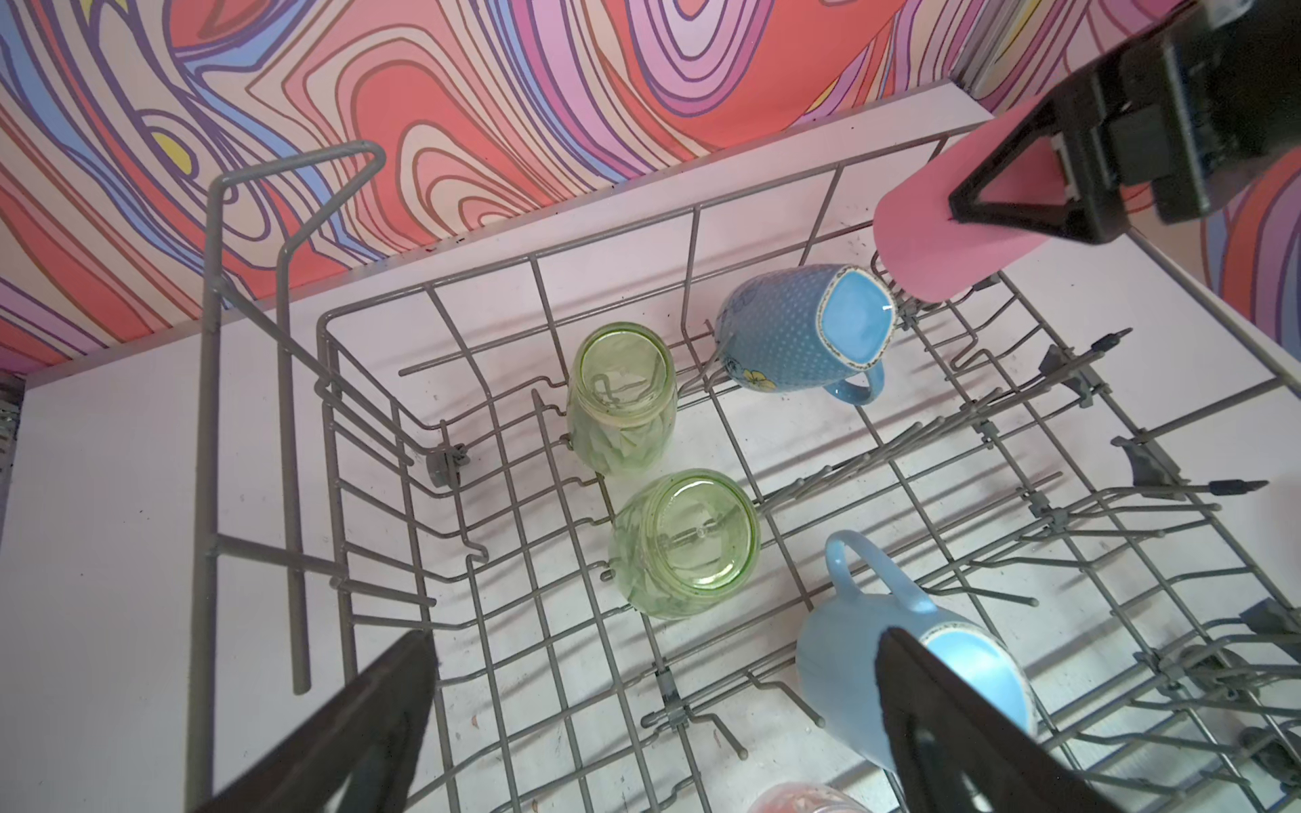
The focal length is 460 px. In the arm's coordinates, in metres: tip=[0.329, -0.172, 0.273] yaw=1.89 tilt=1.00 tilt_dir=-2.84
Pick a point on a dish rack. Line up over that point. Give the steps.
Dish rack: at (598, 706)
Spot straight below the gripper: (644, 677)
Error right in the picture ≈ -0.031 m
Error up in the picture ≈ -0.015 m
Picture right, in the arm's axes = (cos(yaw), sin(yaw)) = (cos(1.89), sin(1.89)) = (-0.314, 0.949)
Picture up, in the arm's axes = (-sin(yaw), cos(yaw)) = (-0.949, -0.314)
Move = error right * picture right + error up * picture up = -0.031 * (-0.314, 0.949) + (-0.015) * (-0.949, -0.314) = (0.024, -0.025) m
Goal = tip + move = (0.329, -0.172) + (0.024, -0.025) = (0.353, -0.197) m
Length of the move = sqrt(0.024^2 + (-0.025)^2) = 0.035 m
Lined up already (within 0.02 m)? 0.035 >= 0.02, so no
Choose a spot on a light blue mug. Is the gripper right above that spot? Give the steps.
Light blue mug: at (806, 323)
Spot straight below the gripper: (644, 677)
Error right in the picture ≈ 0.089 m
Error up in the picture ≈ 0.157 m
Picture right, in the arm's axes = (cos(yaw), sin(yaw)) = (cos(1.89), sin(1.89)) = (-0.314, 0.949)
Picture up, in the arm's axes = (-sin(yaw), cos(yaw)) = (-0.949, -0.314)
Move = error right * picture right + error up * picture up = 0.089 * (-0.314, 0.949) + 0.157 * (-0.949, -0.314) = (-0.177, 0.035) m
Goal = tip + move = (0.329, -0.172) + (-0.177, 0.035) = (0.152, -0.137) m
Length of the move = sqrt((-0.177)^2 + 0.035^2) = 0.180 m
Lined up (within 0.02 m)? 0.180 >= 0.02, so no
